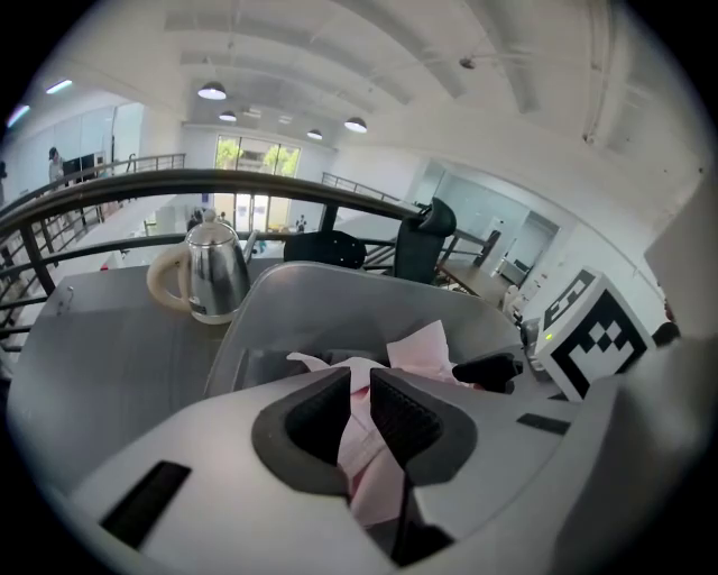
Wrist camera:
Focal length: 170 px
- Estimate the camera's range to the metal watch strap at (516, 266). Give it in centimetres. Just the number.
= not in frame
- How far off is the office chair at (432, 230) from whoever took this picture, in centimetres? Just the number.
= 75
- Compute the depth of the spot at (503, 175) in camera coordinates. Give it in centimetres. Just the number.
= 209
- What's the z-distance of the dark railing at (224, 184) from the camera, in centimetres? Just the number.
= 40
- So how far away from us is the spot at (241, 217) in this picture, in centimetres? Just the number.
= 571
